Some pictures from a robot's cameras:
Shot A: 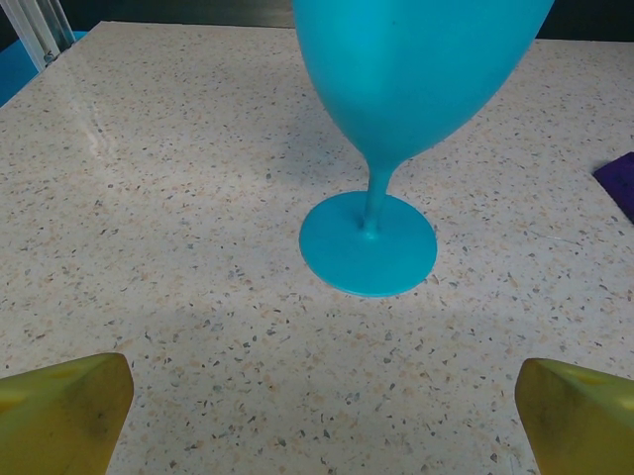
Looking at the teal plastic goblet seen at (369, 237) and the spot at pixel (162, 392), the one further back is the teal plastic goblet seen at (369, 237).
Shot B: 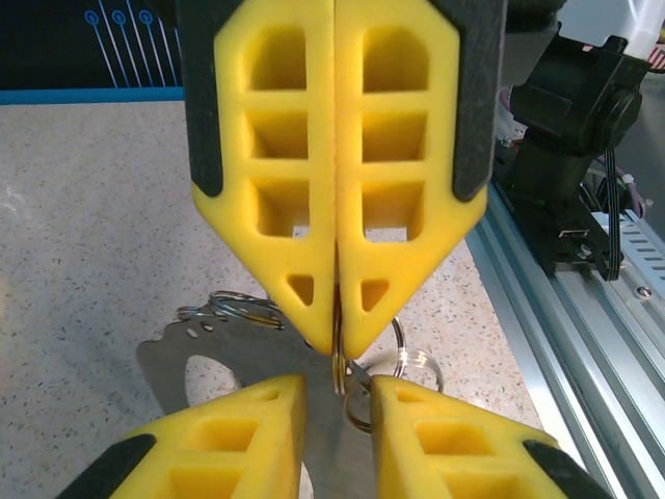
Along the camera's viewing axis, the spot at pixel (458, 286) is 12.7 inches out.
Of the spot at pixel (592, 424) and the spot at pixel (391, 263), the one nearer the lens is the spot at pixel (391, 263).
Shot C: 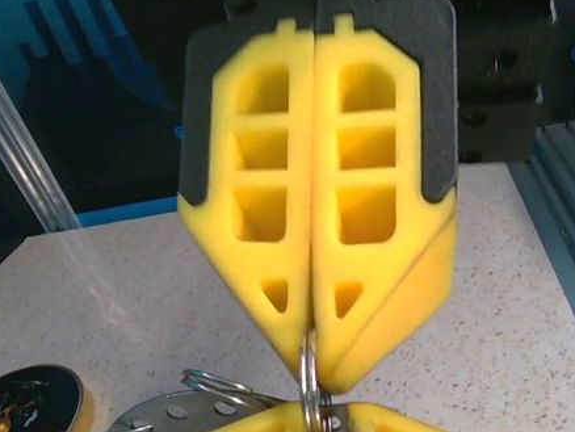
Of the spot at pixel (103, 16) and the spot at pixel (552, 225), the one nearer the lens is the spot at pixel (552, 225).
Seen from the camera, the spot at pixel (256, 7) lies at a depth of 4.3 inches.
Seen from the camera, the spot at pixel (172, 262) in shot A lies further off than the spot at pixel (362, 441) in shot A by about 2.2 inches.
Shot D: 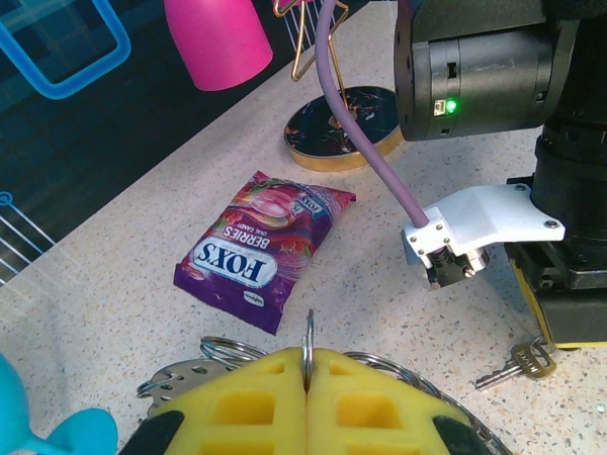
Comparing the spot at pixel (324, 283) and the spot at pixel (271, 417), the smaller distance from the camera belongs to the spot at pixel (271, 417).
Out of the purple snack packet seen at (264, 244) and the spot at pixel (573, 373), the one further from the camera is the purple snack packet seen at (264, 244).
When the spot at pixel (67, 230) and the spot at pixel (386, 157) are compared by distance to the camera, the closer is the spot at pixel (386, 157).
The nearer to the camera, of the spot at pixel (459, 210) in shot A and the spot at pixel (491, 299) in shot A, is the spot at pixel (491, 299) in shot A.
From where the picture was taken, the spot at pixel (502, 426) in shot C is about 12.2 inches away.
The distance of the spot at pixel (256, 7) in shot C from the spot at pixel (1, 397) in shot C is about 18.3 inches.
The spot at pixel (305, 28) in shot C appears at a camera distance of 3.9 inches.
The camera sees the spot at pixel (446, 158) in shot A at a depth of 10.4 inches.
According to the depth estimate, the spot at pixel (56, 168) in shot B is 17.5 inches from the camera.
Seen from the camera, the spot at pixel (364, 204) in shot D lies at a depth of 16.1 inches.
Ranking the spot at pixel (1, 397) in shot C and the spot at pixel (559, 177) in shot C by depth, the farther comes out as the spot at pixel (559, 177) in shot C.
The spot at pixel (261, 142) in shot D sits 21.6 inches from the camera.
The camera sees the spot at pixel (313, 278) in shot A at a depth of 7.8 inches.
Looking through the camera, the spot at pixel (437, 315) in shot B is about 11.9 inches away.
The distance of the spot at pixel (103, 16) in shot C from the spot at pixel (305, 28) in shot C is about 26.7 inches.
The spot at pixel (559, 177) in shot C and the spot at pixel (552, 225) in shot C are 3.6 inches apart.
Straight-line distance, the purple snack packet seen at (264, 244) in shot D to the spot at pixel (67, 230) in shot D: 12.9 inches.
